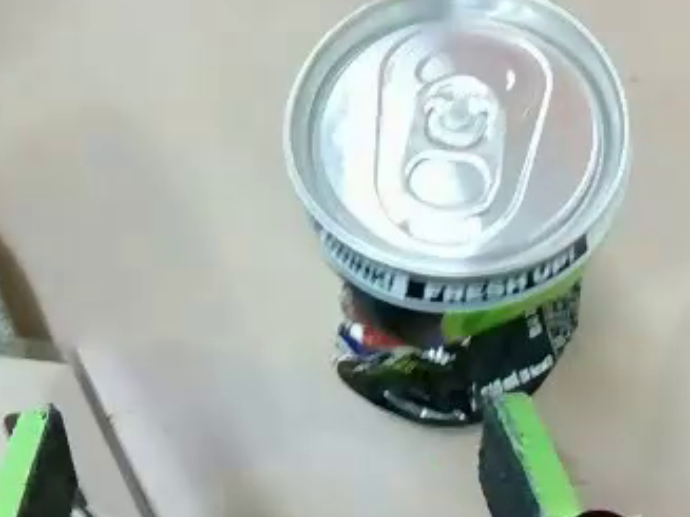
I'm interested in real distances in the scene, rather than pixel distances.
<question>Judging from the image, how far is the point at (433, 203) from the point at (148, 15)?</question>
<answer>216 millimetres</answer>
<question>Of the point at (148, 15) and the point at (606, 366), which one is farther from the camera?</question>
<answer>The point at (148, 15)</answer>
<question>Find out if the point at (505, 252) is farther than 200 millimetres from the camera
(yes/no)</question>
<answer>No</answer>
